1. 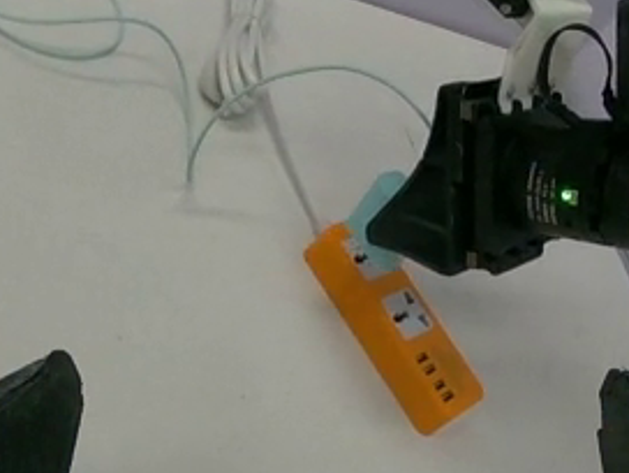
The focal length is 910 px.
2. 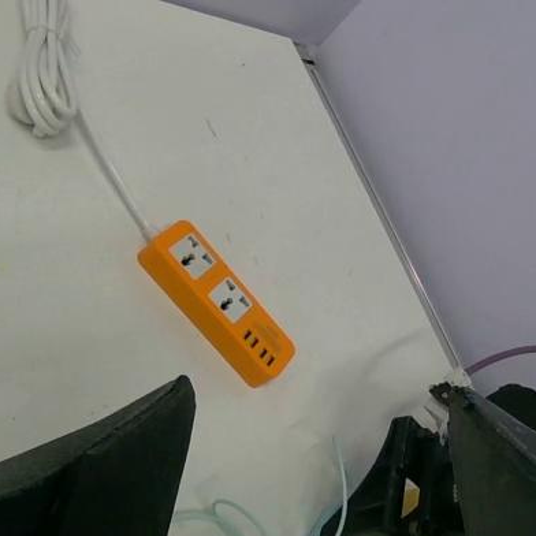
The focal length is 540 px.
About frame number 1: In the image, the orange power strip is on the right.
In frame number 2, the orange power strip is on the left.
